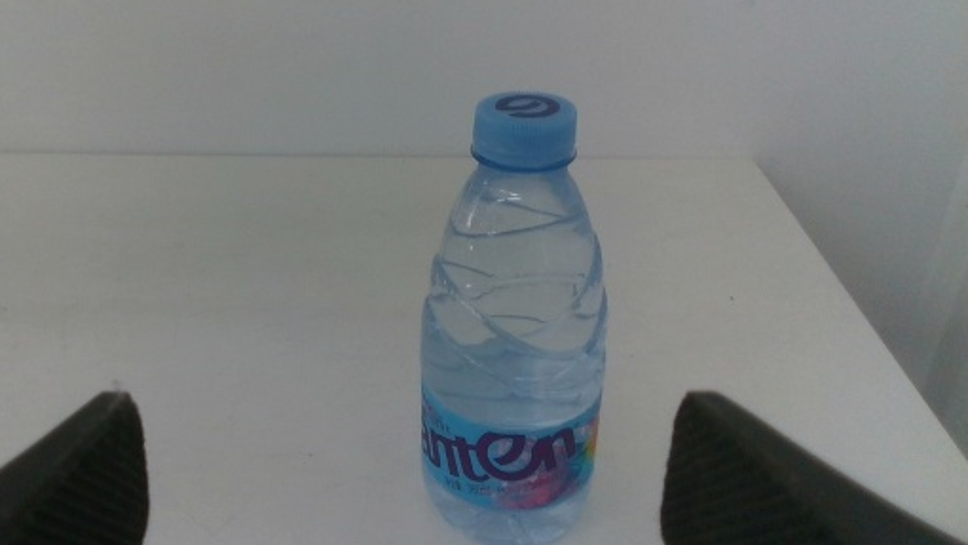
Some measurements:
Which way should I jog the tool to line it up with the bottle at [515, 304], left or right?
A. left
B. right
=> B. right
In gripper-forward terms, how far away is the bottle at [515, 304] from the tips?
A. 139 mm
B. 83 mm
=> A. 139 mm
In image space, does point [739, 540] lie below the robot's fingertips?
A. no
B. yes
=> B. yes
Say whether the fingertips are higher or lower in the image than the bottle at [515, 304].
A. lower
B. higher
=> A. lower
